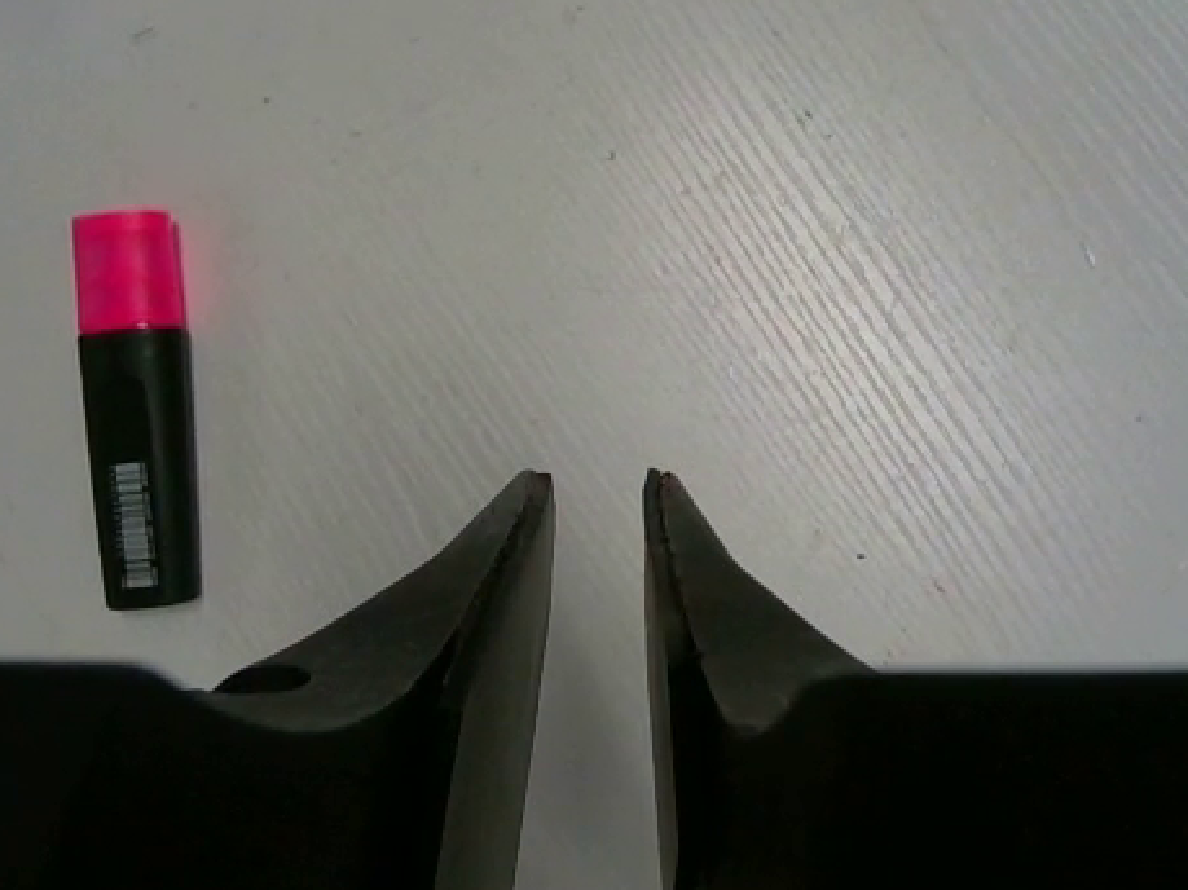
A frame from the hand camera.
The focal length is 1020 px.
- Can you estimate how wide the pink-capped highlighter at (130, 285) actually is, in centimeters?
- 2.6 centimeters wide.
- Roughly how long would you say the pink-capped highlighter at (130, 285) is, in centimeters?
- I'd put the pink-capped highlighter at (130, 285) at 10.4 centimeters.
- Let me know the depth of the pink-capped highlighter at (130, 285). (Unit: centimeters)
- 26.4 centimeters or so.
